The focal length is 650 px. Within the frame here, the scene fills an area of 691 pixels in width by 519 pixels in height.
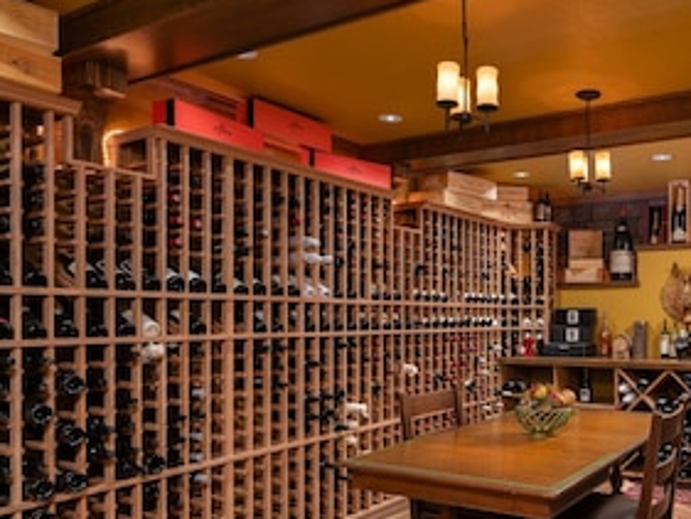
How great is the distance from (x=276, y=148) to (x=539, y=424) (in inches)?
103

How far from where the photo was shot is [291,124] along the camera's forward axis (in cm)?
469

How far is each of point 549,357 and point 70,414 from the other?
4.06 m

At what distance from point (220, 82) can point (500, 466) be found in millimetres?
2887

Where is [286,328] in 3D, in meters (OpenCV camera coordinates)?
(-0.31, 0.44, 4.18)

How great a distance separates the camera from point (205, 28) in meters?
3.05

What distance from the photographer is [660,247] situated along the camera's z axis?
5.78m

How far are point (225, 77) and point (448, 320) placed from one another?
2553 mm

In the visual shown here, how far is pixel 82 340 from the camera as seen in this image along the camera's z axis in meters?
3.24

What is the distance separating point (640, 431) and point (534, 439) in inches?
23.2

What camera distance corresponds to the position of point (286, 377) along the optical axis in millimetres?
4134

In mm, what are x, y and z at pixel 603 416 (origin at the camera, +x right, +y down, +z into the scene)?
(1507, 921, 3518)

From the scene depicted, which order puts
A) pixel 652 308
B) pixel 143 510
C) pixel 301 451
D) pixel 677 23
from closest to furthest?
1. pixel 677 23
2. pixel 143 510
3. pixel 301 451
4. pixel 652 308

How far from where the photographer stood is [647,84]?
3.71m

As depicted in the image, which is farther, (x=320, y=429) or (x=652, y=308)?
(x=652, y=308)

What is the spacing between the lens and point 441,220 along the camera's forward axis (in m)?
5.51

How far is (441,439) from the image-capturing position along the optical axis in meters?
3.11

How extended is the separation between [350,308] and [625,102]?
231cm

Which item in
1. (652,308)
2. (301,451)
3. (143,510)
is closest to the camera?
(143,510)

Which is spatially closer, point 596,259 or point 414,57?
point 414,57

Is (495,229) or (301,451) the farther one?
(495,229)

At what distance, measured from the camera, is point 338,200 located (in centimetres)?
456

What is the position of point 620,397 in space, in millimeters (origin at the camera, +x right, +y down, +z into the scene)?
(2481, 1243, 5409)
